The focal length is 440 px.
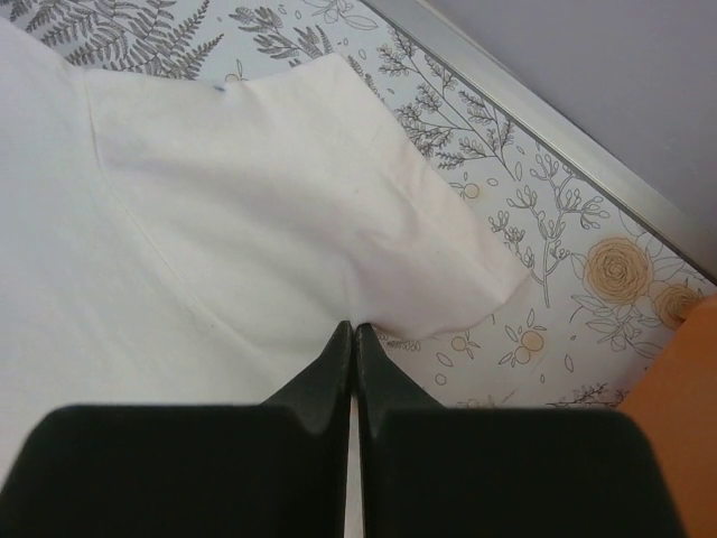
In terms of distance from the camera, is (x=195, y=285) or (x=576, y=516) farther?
(x=195, y=285)

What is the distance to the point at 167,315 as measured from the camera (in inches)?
9.94

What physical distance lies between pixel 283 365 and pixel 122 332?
0.096 m

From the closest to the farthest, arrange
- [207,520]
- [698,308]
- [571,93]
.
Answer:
[207,520]
[698,308]
[571,93]

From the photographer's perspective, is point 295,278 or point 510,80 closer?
point 295,278

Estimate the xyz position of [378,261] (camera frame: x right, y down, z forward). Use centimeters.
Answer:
(1.0, -0.7, 23.8)

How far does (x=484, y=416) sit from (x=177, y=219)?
25.0 centimetres

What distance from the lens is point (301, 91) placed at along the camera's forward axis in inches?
10.29

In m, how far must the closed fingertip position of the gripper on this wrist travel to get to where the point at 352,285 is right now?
0.093

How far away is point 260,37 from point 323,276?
6.09 inches

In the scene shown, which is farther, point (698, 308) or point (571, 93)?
point (571, 93)

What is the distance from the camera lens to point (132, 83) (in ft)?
0.856

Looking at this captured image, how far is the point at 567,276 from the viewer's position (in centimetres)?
25.5

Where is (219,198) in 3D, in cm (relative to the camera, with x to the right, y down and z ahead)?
(-7.9, -4.2, 24.8)

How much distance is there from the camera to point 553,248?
0.842ft

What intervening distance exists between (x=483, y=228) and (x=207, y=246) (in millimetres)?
160

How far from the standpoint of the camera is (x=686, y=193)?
257 millimetres

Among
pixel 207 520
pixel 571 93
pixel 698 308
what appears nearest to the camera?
pixel 207 520

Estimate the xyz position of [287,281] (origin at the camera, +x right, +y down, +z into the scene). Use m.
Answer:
(-0.040, 0.004, 0.249)

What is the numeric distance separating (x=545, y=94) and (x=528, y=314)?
13.9 centimetres

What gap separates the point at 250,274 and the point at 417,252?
0.095 meters

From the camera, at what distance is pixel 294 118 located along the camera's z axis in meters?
0.255

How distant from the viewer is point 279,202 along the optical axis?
9.61 inches

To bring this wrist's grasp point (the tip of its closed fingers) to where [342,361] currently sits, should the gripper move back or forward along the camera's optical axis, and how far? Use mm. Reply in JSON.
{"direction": "back", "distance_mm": 43}

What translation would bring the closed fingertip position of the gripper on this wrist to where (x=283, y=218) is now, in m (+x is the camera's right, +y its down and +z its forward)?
(-0.040, -0.050, 0.095)

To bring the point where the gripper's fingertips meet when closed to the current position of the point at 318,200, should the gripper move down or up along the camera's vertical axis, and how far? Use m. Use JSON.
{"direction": "up", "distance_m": 0.059}

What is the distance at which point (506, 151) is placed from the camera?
0.262 meters
